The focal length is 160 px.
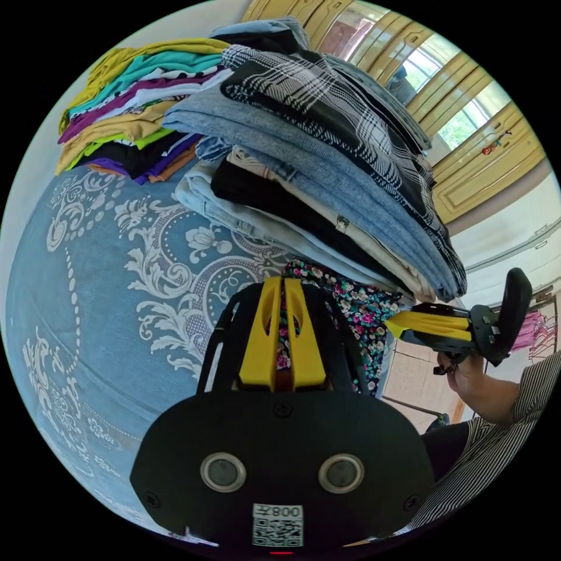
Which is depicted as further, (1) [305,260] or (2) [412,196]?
(1) [305,260]

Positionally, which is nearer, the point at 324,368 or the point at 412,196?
the point at 324,368

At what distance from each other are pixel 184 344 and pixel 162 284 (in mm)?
70

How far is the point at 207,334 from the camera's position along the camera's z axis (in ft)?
0.527

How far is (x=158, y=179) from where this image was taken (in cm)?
16.3

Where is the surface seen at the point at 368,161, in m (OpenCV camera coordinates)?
(0.052, -0.077, 0.076)

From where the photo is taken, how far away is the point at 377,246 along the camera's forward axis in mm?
151

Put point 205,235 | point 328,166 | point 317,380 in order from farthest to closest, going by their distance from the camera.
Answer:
1. point 205,235
2. point 328,166
3. point 317,380

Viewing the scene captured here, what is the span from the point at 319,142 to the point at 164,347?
0.223m

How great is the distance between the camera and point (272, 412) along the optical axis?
0.046 m

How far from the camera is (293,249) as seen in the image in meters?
0.200

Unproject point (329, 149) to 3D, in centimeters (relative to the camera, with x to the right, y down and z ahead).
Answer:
(2.8, -8.3, 7.7)

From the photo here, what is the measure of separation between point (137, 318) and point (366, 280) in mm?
281

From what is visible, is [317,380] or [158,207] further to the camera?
[158,207]

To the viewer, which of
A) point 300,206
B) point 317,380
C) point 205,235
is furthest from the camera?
point 205,235

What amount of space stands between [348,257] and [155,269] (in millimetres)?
227

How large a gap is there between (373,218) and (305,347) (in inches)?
4.27

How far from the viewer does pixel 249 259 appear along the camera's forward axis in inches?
7.51

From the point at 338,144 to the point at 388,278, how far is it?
7.08 inches

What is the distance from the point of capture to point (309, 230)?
165mm

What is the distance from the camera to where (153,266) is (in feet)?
0.508

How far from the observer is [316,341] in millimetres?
76

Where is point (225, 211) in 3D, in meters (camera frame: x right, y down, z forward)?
(-0.060, -0.078, 0.156)
